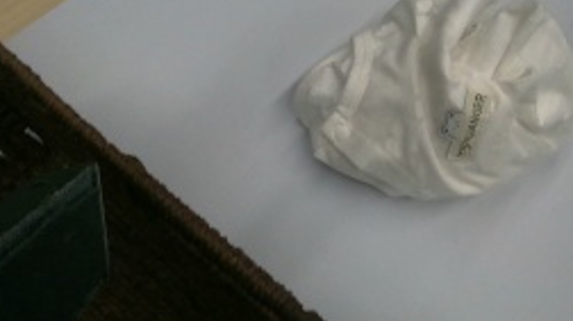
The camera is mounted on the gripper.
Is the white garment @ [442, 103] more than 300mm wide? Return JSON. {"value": false}
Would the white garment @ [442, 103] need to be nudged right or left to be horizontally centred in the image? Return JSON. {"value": "left"}
